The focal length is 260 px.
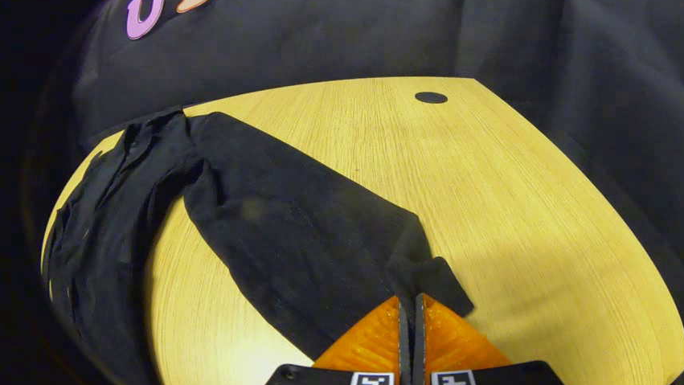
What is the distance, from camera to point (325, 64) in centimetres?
49.1

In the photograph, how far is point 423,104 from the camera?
11.94 inches

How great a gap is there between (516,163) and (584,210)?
7.8 cm

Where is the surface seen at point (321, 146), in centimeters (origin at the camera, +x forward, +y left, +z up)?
(24.2, 2.0, 4.8)

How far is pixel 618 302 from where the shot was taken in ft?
0.263

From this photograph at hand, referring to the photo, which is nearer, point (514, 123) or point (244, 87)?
point (514, 123)

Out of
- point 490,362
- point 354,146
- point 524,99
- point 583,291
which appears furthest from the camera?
point 524,99

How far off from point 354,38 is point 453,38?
19.6 cm

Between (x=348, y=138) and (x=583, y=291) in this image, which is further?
(x=348, y=138)

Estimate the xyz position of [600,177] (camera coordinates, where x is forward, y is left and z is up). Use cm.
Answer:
(43.4, -64.3, 6.5)

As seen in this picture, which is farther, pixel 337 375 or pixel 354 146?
pixel 354 146

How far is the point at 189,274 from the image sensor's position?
155 millimetres

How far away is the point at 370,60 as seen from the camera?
1.549 feet

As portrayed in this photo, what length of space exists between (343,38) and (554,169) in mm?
463

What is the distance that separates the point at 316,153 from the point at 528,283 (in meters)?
0.200

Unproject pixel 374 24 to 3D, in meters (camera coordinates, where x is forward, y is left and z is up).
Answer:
(0.421, -0.038, 0.375)

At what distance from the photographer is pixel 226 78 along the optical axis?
1.739 feet

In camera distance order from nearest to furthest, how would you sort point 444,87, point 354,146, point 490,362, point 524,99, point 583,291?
1. point 490,362
2. point 583,291
3. point 354,146
4. point 444,87
5. point 524,99

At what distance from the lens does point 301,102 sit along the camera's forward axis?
13.63 inches

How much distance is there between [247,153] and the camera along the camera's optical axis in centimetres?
25.1

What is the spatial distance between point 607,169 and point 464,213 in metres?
0.623

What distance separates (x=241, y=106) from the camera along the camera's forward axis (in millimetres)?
382

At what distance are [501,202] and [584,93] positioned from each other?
2.020 feet
